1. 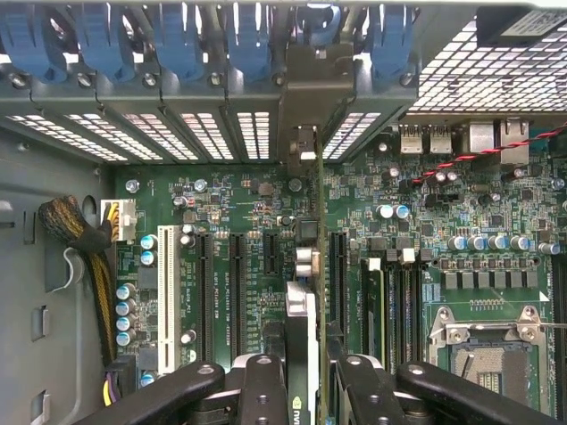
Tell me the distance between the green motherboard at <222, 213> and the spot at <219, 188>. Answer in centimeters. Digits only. 1.6
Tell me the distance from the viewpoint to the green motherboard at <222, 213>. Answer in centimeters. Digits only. 22.0
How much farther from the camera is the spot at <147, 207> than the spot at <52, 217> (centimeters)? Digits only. 7.1
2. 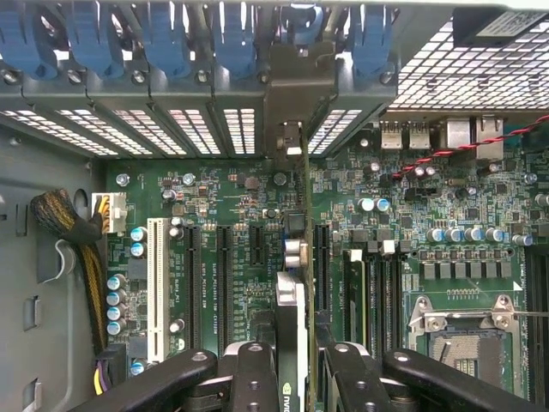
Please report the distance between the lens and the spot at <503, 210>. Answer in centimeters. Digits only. 22.8
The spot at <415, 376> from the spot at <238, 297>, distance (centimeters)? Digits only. 14.0
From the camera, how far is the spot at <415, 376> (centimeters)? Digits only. 9.3
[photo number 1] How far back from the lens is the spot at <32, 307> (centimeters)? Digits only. 15.1
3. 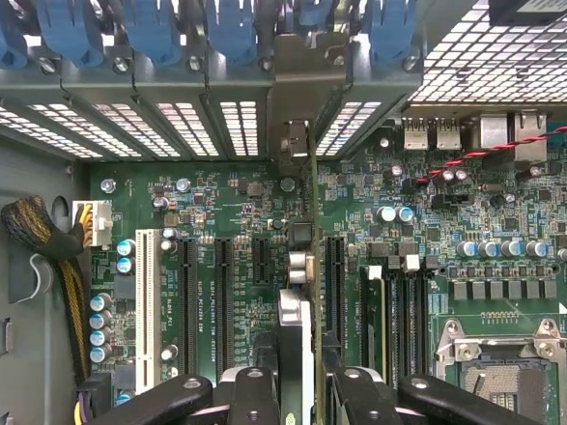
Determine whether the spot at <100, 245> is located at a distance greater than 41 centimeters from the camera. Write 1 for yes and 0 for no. 0
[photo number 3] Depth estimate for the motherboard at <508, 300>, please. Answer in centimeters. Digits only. 22.0
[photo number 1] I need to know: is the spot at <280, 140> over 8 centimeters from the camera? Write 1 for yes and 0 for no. 1
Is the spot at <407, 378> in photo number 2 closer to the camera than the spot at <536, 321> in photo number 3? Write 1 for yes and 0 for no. 1
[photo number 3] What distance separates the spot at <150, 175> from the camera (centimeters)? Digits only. 21.5
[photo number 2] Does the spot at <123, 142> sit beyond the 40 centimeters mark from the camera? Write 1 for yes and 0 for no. 0
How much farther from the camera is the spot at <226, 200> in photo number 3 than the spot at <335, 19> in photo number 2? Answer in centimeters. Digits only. 11.5
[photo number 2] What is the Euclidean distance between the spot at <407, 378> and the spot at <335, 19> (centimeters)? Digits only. 10.7
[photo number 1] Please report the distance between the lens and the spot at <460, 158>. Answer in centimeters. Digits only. 18.3
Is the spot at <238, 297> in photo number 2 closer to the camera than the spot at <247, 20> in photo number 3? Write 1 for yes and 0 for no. 0
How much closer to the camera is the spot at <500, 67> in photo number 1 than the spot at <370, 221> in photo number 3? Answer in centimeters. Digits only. 7.9
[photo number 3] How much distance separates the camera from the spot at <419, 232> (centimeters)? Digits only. 22.0
